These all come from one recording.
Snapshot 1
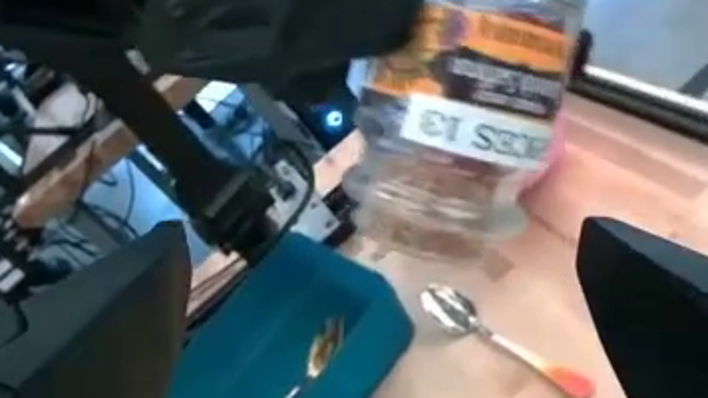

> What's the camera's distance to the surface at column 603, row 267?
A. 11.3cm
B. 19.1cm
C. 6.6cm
A
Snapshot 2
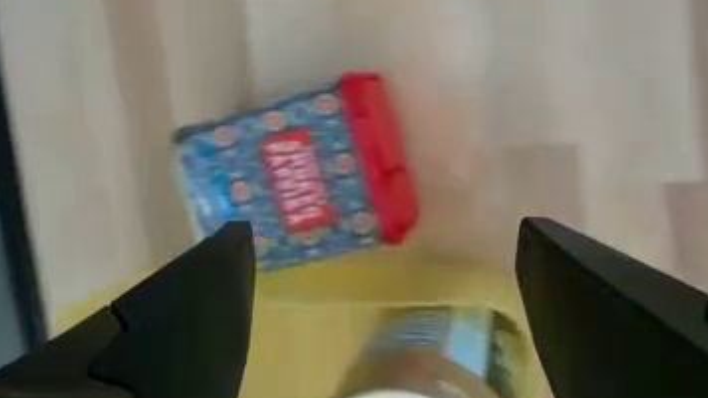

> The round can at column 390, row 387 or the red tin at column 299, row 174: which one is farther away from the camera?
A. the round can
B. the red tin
B
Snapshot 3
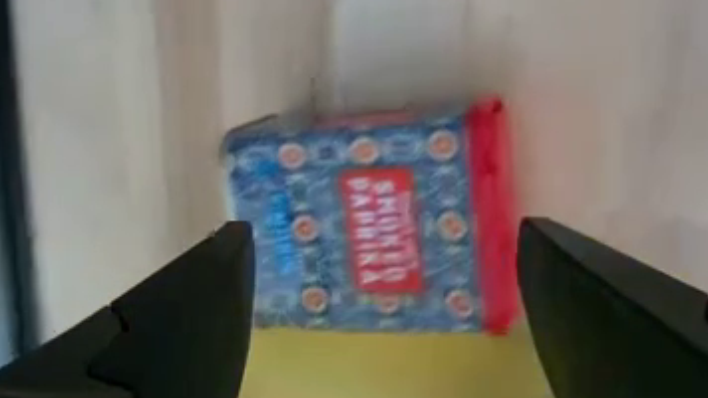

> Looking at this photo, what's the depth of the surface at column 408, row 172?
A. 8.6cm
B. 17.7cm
B
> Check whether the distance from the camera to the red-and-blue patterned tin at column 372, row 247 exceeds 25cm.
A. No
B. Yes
A
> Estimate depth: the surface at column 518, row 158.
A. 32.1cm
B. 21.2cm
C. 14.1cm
B
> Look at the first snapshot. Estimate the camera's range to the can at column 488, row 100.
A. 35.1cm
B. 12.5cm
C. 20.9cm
B
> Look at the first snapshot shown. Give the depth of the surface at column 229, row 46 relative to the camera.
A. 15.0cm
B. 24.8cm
A
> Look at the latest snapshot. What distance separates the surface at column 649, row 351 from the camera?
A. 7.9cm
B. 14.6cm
A
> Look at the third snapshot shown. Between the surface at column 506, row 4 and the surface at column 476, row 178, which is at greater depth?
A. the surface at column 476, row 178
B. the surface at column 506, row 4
B
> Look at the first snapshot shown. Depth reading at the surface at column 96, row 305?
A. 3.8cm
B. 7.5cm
B
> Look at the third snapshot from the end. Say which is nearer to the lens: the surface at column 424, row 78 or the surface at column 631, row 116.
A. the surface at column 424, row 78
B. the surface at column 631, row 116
A
